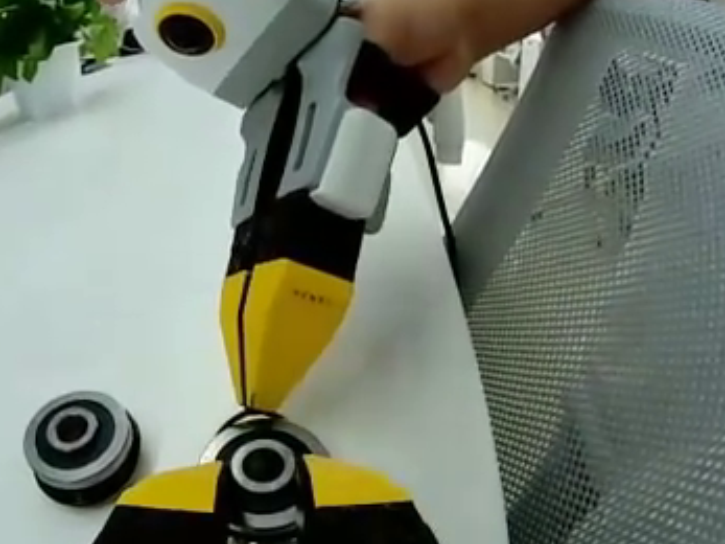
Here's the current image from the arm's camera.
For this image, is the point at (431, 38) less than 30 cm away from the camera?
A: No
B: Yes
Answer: B
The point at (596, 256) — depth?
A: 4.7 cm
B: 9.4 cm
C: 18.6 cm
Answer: C
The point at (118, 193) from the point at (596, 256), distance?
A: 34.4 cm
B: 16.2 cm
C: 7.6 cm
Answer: A
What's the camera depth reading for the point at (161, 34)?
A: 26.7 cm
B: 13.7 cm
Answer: B
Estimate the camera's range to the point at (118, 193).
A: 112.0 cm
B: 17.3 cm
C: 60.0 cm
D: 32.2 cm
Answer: D
